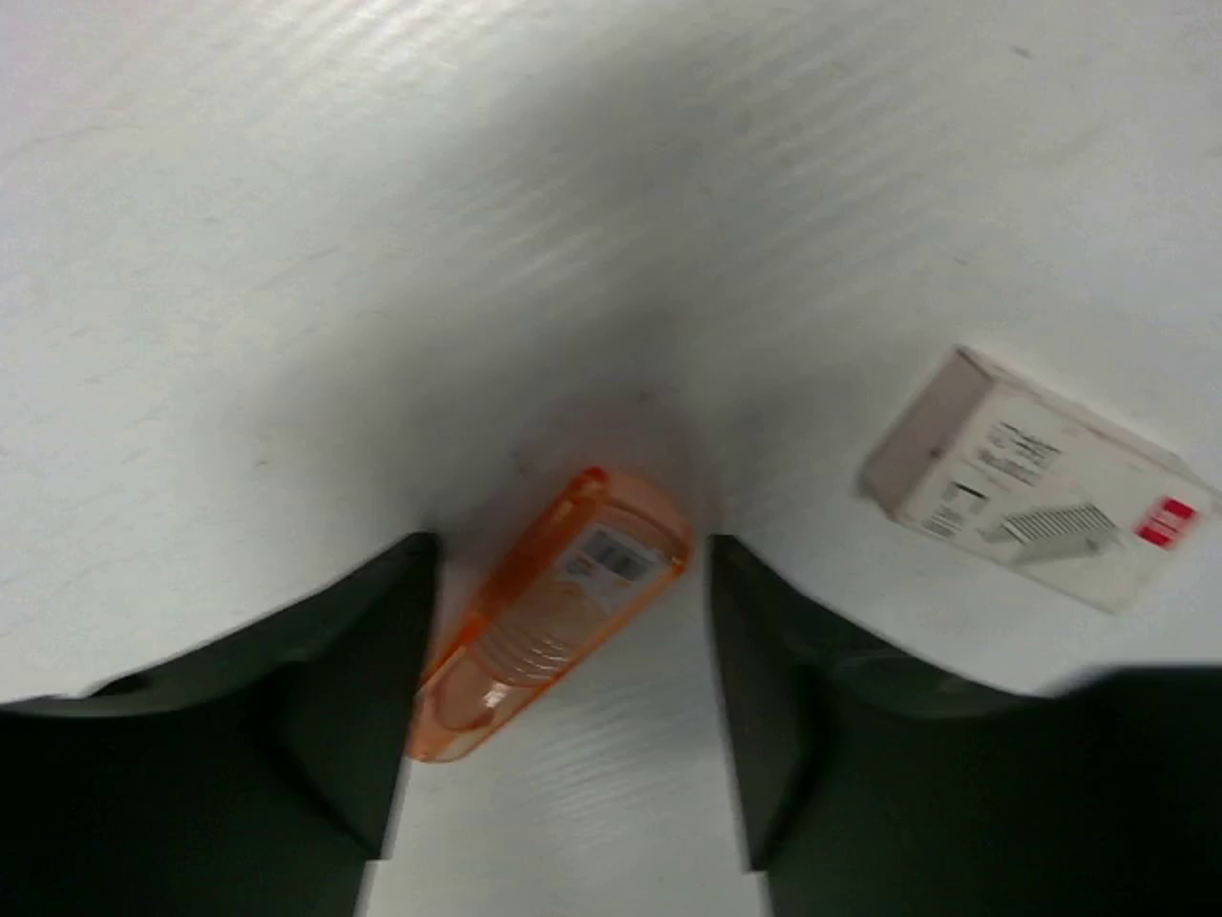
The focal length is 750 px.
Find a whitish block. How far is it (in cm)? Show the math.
Pixel: (1037, 478)
Edge pixels: (901, 417), (1169, 556)
Size in pixels = sqrt((1169 - 901)**2 + (556 - 417)**2) = 302 px
Real size ~ 5.5 cm
Distance from the camera = focal length * real size / size in pixels = 750 * 5.5 / 302 = 13.7 cm
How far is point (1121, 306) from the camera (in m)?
0.128
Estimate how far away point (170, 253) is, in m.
0.121
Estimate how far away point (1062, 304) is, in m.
0.128
